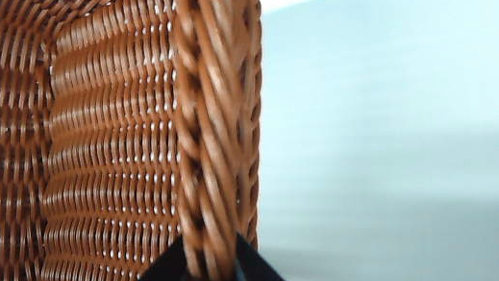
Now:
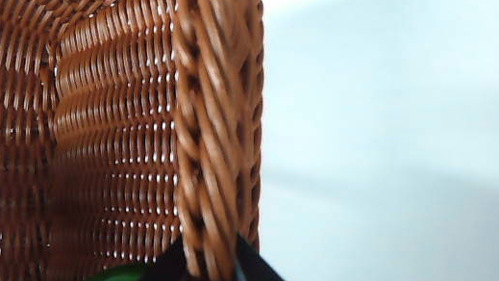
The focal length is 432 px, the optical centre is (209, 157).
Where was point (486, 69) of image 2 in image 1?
[304, 166]
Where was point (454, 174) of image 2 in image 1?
[292, 259]
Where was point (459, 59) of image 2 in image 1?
[284, 159]
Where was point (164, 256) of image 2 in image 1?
on the gripper
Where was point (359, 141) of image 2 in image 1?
hidden
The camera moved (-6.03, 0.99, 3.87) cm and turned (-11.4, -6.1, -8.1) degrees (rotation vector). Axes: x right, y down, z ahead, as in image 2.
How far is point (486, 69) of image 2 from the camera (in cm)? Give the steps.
Same point in image 1: (304, 166)
Lens distortion: small
Without the rotation = (304, 166) rotated by (11.4, 6.1, 8.1) degrees = (359, 96)
Disparity in x = 359 - 486 = -127 px
Pixels from centre = 359 - 209 = 150 px
Depth = (focal length × move right - pixels from centre × move ahead) / disparity = (432 × (-6.03) - 150 × 3.87) / (-127) = (-2604.96 - 580.5) / (-127) = -3185.46 / (-127) = 25.1 cm
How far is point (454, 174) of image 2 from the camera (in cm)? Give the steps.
Same point in image 1: (292, 259)
Lens distortion: small
Without the rotation = (292, 259) rotated by (11.4, 6.1, 8.1) degrees = (328, 187)
Disparity in x = 328 - 454 = -126 px
Pixels from centre = 328 - 209 = 119 px
Depth = (focal length × move right - pixels from centre × move ahead) / disparity = (432 × (-6.03) - 119 × 3.87) / (-126) = (-2604.96 - 460.53) / (-126) = -3065.49 / (-126) = 24.3 cm
